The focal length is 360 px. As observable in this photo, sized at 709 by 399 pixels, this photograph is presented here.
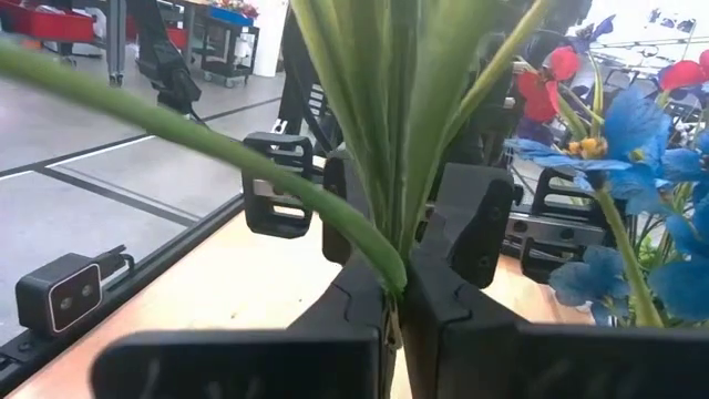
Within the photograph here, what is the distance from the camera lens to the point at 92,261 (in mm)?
288

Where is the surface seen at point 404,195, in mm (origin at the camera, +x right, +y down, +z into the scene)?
(13, -1, 91)

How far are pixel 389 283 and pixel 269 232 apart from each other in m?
0.136

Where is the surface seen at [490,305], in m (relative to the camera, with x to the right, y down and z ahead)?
(0.025, 0.020, 0.066)

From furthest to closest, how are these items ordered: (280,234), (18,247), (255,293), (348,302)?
(18,247)
(255,293)
(280,234)
(348,302)

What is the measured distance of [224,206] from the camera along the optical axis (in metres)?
0.523

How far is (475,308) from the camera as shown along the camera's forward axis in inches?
2.57

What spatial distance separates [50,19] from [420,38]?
4254 millimetres

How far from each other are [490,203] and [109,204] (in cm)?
209.1

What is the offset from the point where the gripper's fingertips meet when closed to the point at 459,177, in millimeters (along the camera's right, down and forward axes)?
(36, -28, 52)

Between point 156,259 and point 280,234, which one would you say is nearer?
point 280,234

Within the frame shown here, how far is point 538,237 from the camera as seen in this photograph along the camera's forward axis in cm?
18.0

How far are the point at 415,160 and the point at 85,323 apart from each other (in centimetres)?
32.9

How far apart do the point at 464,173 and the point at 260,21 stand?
16.855ft

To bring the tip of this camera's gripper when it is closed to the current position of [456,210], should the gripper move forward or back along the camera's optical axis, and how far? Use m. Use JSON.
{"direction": "forward", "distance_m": 0.047}

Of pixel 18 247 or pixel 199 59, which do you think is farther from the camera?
pixel 199 59

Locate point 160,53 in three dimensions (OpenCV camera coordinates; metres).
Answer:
(-0.348, -0.260, 0.639)

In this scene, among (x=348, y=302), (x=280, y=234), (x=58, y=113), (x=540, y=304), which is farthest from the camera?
(x=58, y=113)

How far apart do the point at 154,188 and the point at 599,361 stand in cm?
235.1

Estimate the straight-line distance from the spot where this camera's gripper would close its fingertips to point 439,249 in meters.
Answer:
0.038

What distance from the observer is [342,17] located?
0.079 m

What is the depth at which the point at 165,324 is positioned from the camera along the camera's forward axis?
319 mm

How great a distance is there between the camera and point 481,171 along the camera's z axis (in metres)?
0.158

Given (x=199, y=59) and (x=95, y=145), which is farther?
(x=199, y=59)

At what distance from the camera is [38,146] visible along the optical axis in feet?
6.999

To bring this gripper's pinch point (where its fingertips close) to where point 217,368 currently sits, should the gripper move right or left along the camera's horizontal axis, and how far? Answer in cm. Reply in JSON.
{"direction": "left", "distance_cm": 2.3}

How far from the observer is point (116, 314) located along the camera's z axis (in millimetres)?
315
